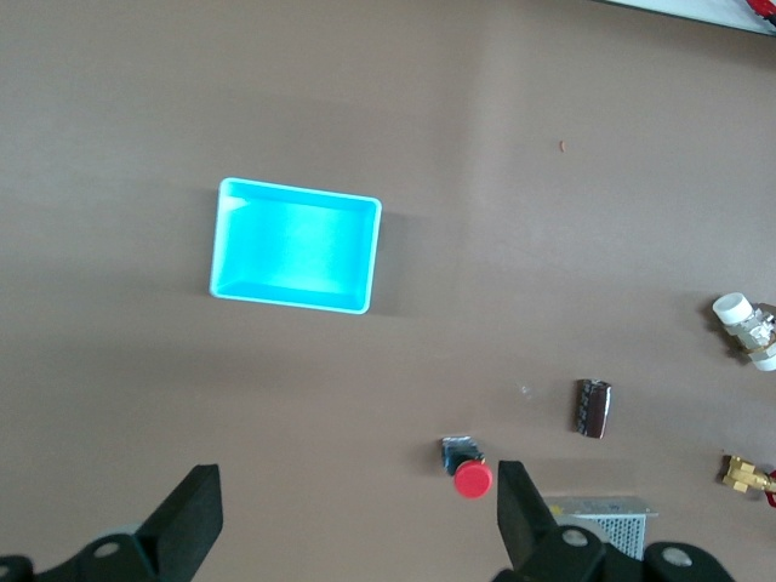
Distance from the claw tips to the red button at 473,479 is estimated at 33 cm.
